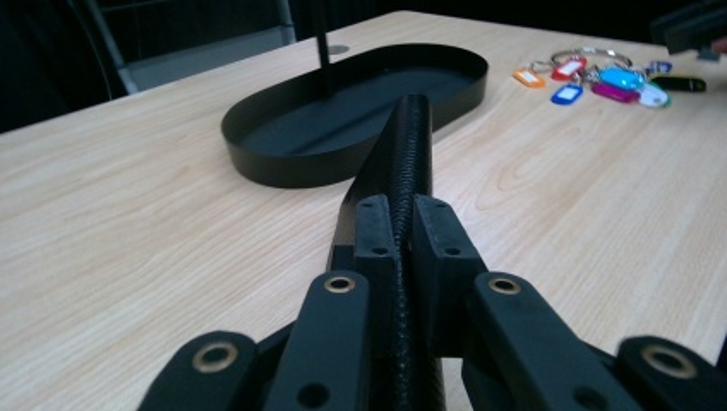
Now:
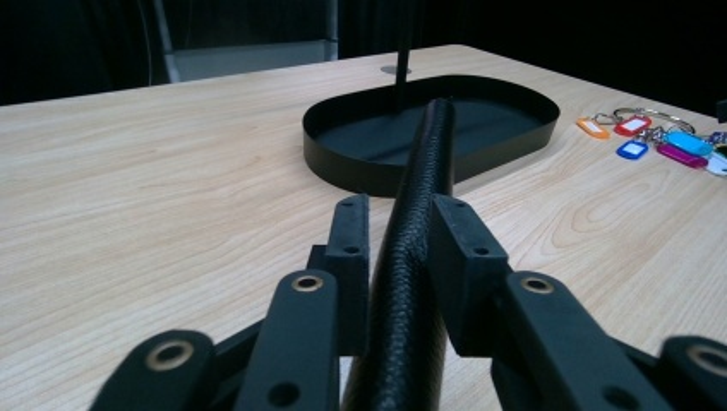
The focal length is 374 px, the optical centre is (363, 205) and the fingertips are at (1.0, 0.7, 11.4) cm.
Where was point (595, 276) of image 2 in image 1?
[516, 234]
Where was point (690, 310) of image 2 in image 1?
[605, 253]
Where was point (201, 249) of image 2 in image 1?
[122, 273]
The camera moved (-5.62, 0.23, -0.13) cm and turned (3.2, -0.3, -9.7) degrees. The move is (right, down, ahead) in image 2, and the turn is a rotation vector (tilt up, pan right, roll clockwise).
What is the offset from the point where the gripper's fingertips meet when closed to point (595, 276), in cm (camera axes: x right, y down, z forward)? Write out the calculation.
Match in image 1: (516, 234)
Lens distortion: small
Corrected for the turn = (516, 234) rotated by (-3.2, 0.3, 9.7) degrees = (511, 281)
Disparity in x = 511 - 595 = -84 px
Pixels from centre = 511 - 363 = 148 px
Depth = (focal length × move right - pixels from centre × move ahead) / disparity = (374 × (-5.62) - 148 × (-0.13)) / (-84) = (-2101.88 - (-19.24)) / (-84) = -2082.64 / (-84) = 24.8 cm
Right of the camera ≈ 15.6 cm
Down from the camera ≈ 4.7 cm
From the fingertips = (right, down, depth) - fingertips = (15.6, 4.7, 24.8) - (1.0, 0.7, 11.4) = (14.6, 4.0, 13.4) cm
Between the fingers? no
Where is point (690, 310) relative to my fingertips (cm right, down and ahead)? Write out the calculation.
Match in image 1: (605, 253)
Lens distortion: small
Corrected for the turn = (605, 253) rotated by (-3.2, 0.3, 9.7) degrees = (597, 316)
Disparity in x = 597 - 690 = -93 px
Pixels from centre = 597 - 363 = 234 px
Depth = (focal length × move right - pixels from centre × move ahead) / disparity = (374 × (-5.62) - 234 × (-0.13)) / (-93) = (-2101.88 - (-30.42)) / (-93) = -2071.46 / (-93) = 22.3 cm
Right of the camera ≈ 19.7 cm
Down from the camera ≈ 6.3 cm
From the fingertips = (right, down, depth) - fingertips = (19.7, 6.3, 22.3) - (1.0, 0.7, 11.4) = (18.7, 5.6, 10.9) cm
Between the fingers? no
